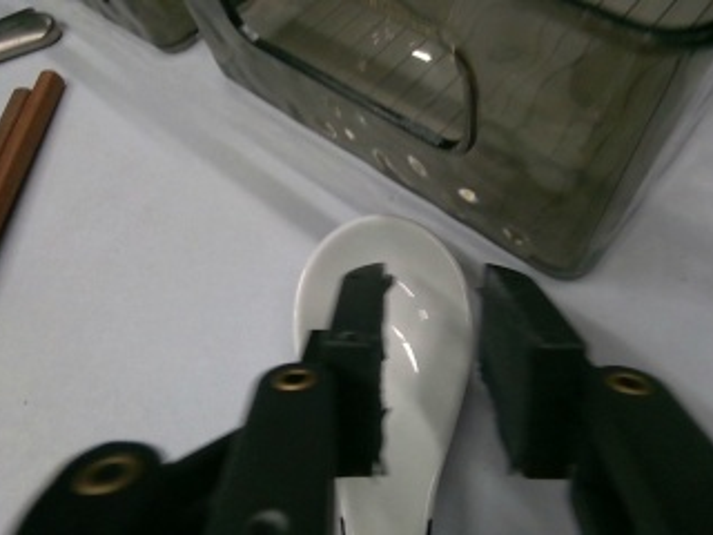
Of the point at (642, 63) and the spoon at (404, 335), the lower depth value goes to the point at (642, 63).
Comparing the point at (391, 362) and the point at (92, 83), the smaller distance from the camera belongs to the point at (391, 362).
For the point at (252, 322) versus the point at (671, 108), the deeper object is the point at (252, 322).
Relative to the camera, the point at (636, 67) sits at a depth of 6.4 centimetres.
